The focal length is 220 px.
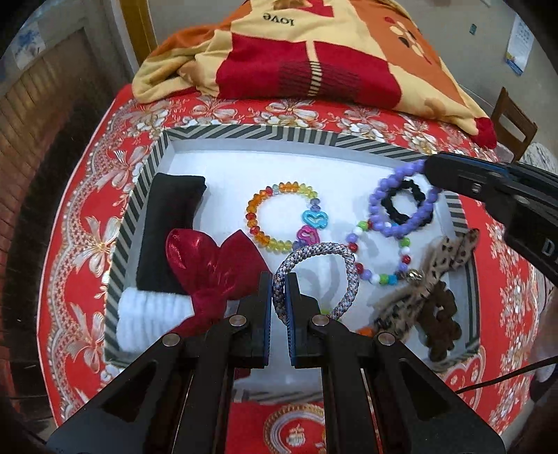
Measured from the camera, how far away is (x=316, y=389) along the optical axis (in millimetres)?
126

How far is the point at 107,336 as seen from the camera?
0.109 metres

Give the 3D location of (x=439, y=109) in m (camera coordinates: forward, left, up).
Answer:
(0.254, -0.291, 0.211)

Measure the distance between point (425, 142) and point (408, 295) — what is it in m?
0.252

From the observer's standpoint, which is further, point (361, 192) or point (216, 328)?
point (361, 192)

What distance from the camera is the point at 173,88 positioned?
26.0 cm

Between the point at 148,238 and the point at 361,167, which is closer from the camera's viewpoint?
the point at 148,238

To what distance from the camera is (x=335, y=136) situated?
19.5cm

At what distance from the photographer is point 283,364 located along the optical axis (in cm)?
14.3

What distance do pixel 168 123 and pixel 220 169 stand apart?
0.128 metres

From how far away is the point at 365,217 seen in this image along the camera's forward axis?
0.642ft

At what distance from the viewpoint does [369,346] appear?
0.223 feet

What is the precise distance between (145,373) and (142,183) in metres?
0.166

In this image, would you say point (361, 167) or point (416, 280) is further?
point (361, 167)

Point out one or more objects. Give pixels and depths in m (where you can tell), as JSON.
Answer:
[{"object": "grey braided bracelet", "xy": [316, 276]}, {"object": "striped tray", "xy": [244, 134], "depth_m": 0.201}, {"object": "black cloth", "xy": [171, 224]}, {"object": "purple bead bracelet", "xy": [401, 203]}]

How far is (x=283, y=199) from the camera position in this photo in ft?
0.652

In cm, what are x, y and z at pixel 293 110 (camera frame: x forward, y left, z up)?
(25.7, -2.3, 15.8)

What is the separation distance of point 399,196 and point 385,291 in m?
0.109
